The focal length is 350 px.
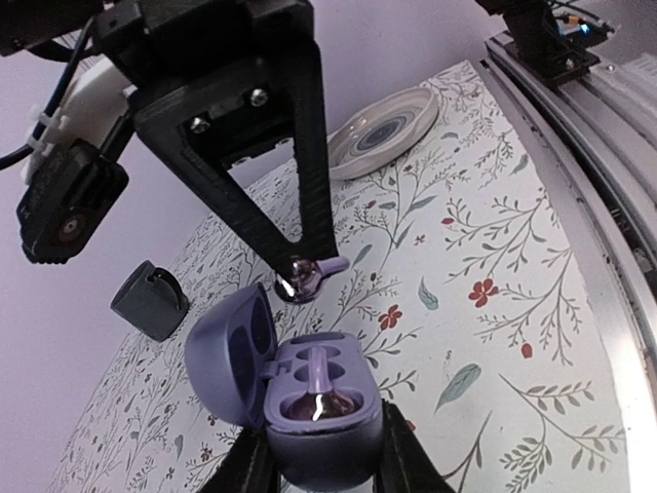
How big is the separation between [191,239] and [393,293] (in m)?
0.663

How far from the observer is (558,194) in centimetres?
19.6

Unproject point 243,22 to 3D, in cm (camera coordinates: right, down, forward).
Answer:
(-2.5, -6.8, 9.2)

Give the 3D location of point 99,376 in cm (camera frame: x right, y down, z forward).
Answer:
(-42.0, 25.0, 52.3)

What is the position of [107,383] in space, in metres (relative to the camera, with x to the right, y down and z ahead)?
(-0.375, 0.244, 0.488)

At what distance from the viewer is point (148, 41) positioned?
0.278ft

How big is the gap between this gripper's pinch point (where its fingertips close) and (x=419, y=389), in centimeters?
9.3

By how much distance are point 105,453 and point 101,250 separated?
0.422m

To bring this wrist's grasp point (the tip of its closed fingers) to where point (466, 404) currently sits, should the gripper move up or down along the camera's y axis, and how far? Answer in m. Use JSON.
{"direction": "down", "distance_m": 0.025}

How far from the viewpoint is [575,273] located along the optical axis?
0.151 meters

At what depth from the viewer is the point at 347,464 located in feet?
0.209

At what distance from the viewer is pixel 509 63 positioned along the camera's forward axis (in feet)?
1.260

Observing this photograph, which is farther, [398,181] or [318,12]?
[318,12]

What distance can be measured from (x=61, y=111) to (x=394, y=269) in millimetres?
226

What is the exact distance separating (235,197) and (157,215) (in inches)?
29.13

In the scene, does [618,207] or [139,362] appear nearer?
[618,207]

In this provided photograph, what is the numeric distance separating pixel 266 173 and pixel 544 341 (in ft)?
2.397

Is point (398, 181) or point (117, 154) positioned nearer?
point (117, 154)

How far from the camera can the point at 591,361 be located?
11.6cm

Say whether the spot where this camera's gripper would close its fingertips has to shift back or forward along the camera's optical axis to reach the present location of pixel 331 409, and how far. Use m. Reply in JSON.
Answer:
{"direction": "back", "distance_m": 0.026}

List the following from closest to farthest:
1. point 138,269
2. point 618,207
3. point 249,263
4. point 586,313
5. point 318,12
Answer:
point 586,313, point 618,207, point 249,263, point 138,269, point 318,12

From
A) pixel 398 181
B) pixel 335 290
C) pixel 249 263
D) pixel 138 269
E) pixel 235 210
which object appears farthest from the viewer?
pixel 138 269

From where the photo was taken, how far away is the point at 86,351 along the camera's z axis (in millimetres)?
522

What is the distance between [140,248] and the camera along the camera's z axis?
27.19 inches

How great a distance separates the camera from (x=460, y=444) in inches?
5.18

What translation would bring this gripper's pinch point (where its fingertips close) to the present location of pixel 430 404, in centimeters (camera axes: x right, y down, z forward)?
(5.2, 3.0, 6.4)

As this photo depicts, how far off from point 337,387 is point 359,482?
0.024 m
